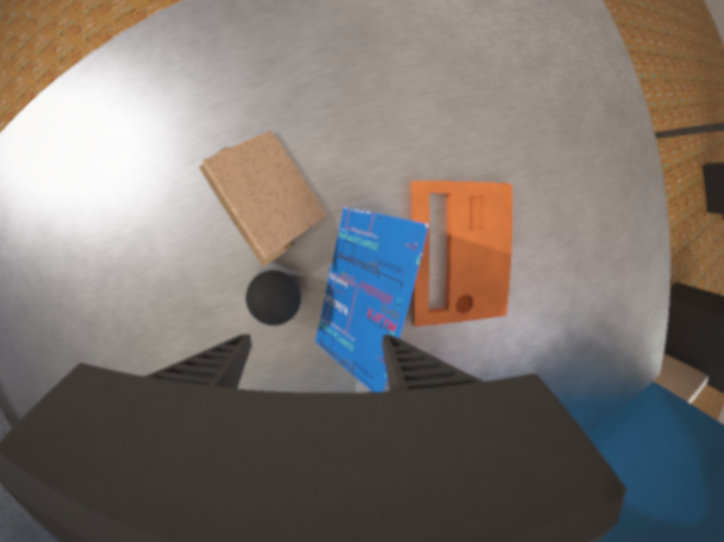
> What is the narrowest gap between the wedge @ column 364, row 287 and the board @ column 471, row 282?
14 mm.
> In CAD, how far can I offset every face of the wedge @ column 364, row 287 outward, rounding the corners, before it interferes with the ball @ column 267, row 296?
31 mm.
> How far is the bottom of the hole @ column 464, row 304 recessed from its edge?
11 mm.
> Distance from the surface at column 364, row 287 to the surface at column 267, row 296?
89 mm.
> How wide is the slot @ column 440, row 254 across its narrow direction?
25 mm.
